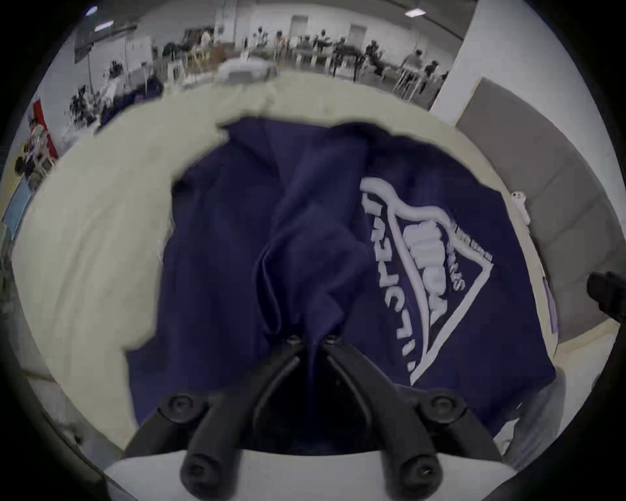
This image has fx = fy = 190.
Q: How far is the surface at (240, 216) located from the surface at (325, 193)?
A: About 7 cm.
Q: What depth does the camera see the surface at (410, 126) at?
A: About 33 cm.
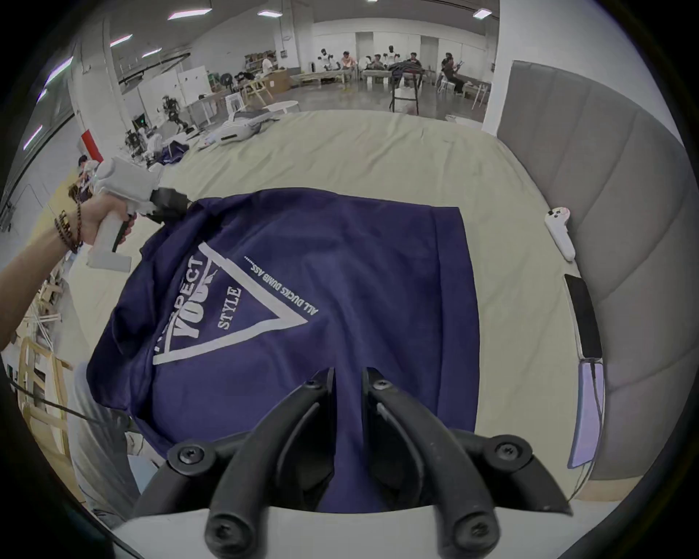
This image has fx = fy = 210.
Q: How far is the surface at (280, 227) located from the surface at (521, 262)?
A: About 37 cm.
Q: What depth does the camera see the surface at (353, 156) at?
A: About 41 cm.
